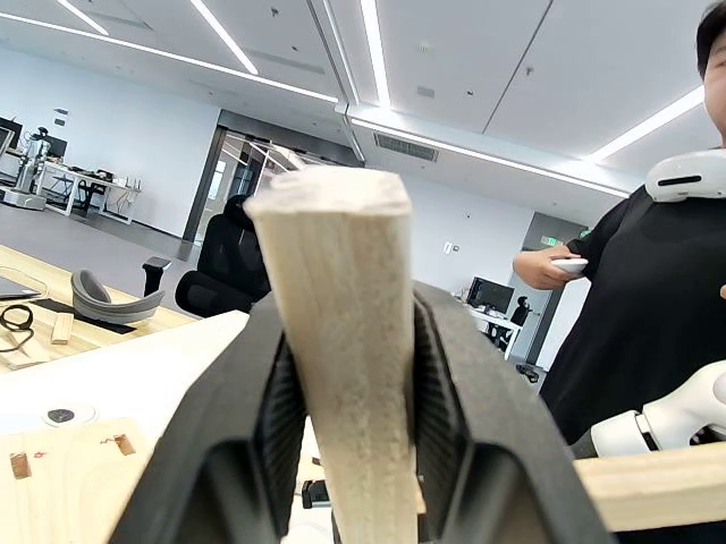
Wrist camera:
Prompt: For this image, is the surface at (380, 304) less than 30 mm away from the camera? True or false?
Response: false

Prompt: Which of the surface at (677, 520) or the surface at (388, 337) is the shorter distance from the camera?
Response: the surface at (388, 337)

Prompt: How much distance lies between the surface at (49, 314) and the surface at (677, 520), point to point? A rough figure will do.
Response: 919 mm

